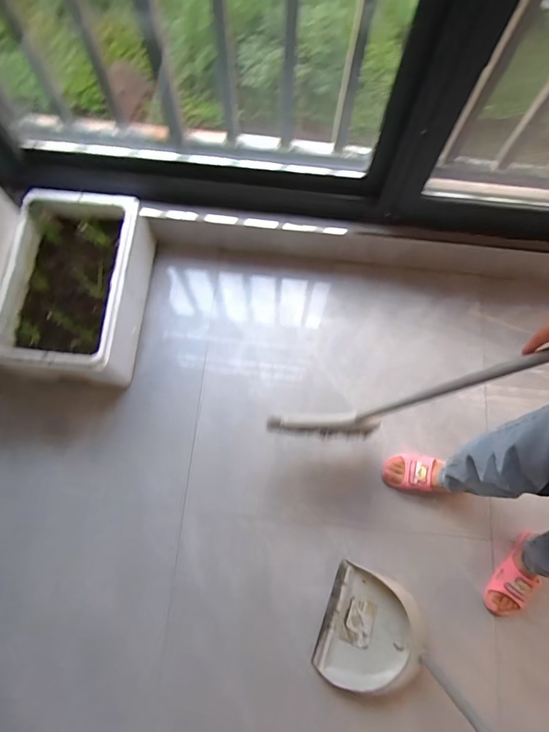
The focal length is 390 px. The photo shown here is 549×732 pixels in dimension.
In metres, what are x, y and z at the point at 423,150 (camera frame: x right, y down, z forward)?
(0.339, -0.485, 0.920)

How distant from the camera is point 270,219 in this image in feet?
3.509

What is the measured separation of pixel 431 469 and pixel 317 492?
0.291 metres

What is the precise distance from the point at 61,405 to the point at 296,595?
2.625ft

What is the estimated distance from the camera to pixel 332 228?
106.9cm

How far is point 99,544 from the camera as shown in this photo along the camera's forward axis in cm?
99.6

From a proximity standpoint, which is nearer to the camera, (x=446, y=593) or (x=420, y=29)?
(x=420, y=29)

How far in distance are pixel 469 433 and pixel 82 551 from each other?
3.483ft

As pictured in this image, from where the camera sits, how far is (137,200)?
99.5 cm

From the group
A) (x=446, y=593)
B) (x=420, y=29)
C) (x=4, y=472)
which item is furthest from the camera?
(x=4, y=472)

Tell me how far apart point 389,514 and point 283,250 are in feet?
2.585

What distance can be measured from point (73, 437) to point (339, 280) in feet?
2.953

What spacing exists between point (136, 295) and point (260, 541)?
2.443 ft

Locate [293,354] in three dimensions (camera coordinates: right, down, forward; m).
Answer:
(0.055, -0.030, 1.133)

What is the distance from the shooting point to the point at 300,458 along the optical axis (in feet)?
3.345

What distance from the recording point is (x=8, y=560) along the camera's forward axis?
101.9 centimetres

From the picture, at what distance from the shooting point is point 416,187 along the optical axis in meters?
0.990

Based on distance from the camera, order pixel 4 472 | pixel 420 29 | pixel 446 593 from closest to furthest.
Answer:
pixel 420 29
pixel 446 593
pixel 4 472

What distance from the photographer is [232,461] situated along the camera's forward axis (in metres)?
1.009

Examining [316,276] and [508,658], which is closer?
[508,658]

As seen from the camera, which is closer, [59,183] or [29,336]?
[29,336]

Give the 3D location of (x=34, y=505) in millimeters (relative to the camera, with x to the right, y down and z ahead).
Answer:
(-652, 382, 1037)

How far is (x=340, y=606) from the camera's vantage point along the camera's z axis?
882mm
